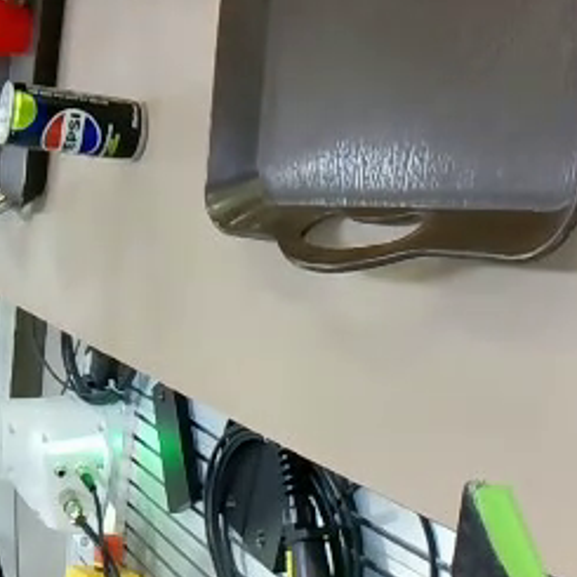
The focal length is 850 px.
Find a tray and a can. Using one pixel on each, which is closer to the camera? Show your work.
Tray: pixel (403, 78), depth ~ 38.4 cm
Can: pixel (57, 121), depth ~ 65.6 cm
Comparison: 38.4 < 65.6
Closer to the camera: tray
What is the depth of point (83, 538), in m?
1.09
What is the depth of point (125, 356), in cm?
70.4
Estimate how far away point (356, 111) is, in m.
0.42
